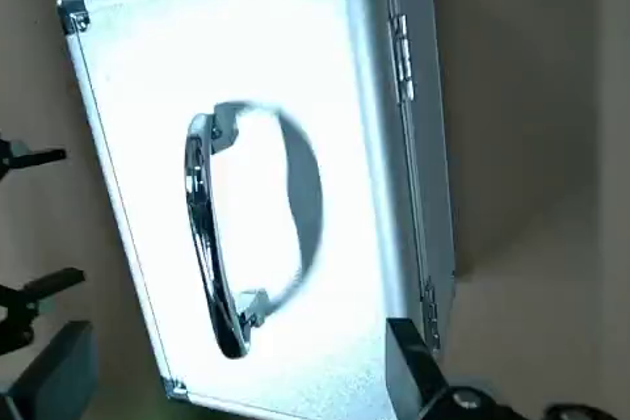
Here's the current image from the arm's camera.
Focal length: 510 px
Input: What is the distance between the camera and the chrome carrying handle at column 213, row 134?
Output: Looks like 22.6 centimetres.
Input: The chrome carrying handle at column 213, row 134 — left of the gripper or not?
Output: Yes
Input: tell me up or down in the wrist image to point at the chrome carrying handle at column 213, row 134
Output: Shift up.
